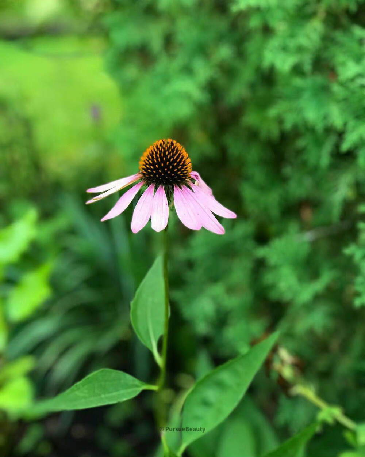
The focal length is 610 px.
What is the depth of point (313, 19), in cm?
50.9
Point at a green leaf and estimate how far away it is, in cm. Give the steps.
Pixel: (95, 392)
Endpoints: (33, 408), (153, 385)
Apparent size = sqrt((153 - 33)^2 + (408 - 385)^2) = 122 px
Actual size ≈ 7.1 cm
Depth = focal length * actual size / apparent size = 610 * 7.1 / 122 = 35.5 cm
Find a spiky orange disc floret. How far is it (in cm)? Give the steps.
Pixel: (165, 163)
Endpoints: (139, 164), (191, 163)
Apparent size = sqrt((191 - 139)^2 + (164 - 163)^2) = 52 px
Actual size ≈ 3.0 cm
Depth = focal length * actual size / apparent size = 610 * 3.0 / 52 = 35.2 cm
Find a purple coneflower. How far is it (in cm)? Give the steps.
Pixel: (171, 182)
Endpoints: (87, 189), (234, 213)
Apparent size = sqrt((234 - 87)^2 + (213 - 189)^2) = 149 px
Actual size ≈ 8.4 cm
Depth = focal length * actual size / apparent size = 610 * 8.4 / 149 = 34.4 cm
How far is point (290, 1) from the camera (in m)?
0.501
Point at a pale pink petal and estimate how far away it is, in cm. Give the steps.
Pixel: (115, 184)
Endpoints: (87, 191), (141, 176)
Apparent size = sqrt((141 - 87)^2 + (191 - 176)^2) = 56 px
Actual size ≈ 3.3 cm
Depth = focal length * actual size / apparent size = 610 * 3.3 / 56 = 35.9 cm
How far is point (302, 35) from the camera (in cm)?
50.2
